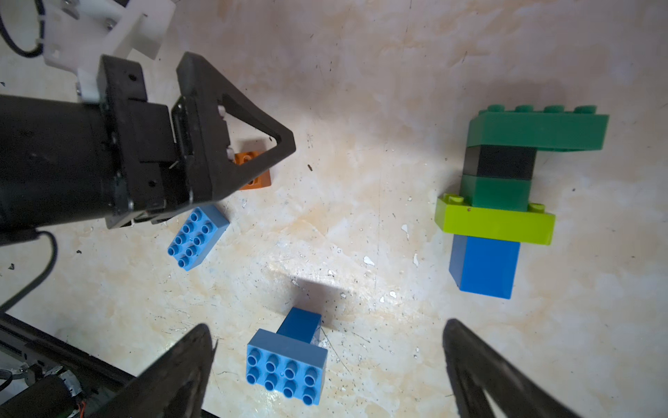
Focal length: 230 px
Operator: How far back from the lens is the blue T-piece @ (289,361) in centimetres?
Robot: 18.3 cm.
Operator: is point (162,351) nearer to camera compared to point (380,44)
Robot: No.
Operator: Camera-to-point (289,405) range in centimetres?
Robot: 26.0 cm.
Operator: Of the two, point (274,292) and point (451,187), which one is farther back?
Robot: Point (274,292).
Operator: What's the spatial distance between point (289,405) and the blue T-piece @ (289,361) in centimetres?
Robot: 12.2 cm.
